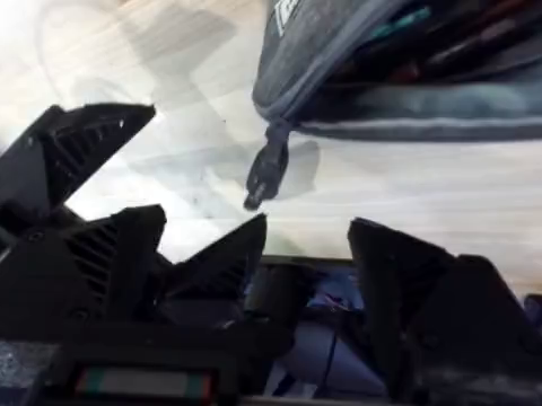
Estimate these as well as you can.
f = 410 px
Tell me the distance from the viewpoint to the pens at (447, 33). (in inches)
7 in or so.
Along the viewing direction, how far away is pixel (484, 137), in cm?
Pixel (484, 137) sits about 16 cm away.
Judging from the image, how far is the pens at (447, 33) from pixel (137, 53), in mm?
Estimated: 232 mm.
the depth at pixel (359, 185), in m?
It's about 0.34 m away.
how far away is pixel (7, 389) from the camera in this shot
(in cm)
11 cm.
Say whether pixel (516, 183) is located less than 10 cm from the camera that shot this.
no
